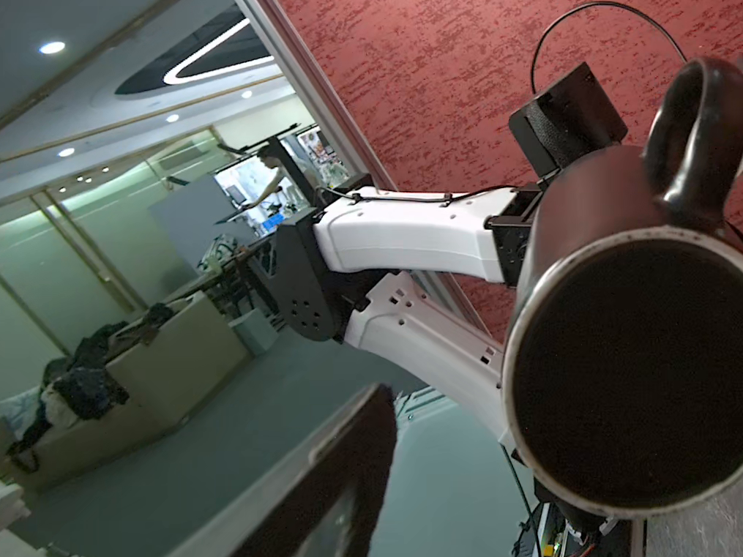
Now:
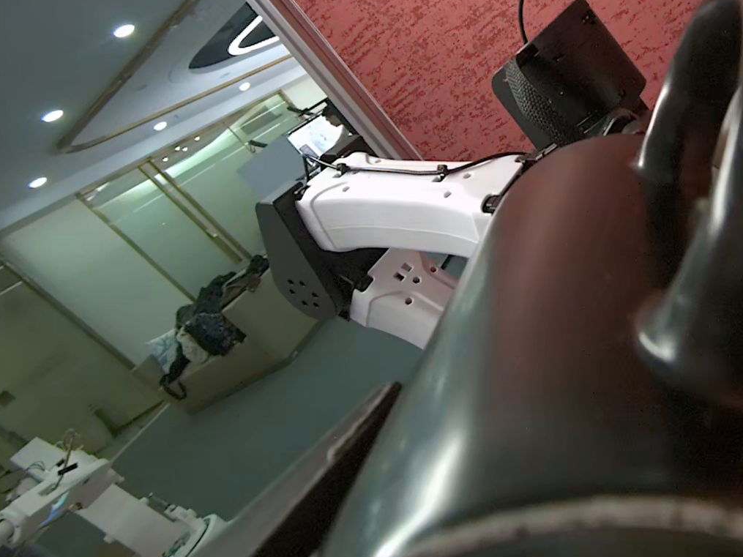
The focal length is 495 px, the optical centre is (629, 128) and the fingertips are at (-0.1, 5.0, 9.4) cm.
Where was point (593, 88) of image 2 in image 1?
[588, 133]
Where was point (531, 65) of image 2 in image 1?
[547, 107]
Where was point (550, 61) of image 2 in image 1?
[561, 106]
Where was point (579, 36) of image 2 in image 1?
[581, 91]
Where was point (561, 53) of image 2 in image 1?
[569, 102]
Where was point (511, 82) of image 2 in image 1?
[531, 118]
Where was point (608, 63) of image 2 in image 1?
[602, 115]
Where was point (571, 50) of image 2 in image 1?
[575, 101]
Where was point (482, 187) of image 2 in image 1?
[483, 210]
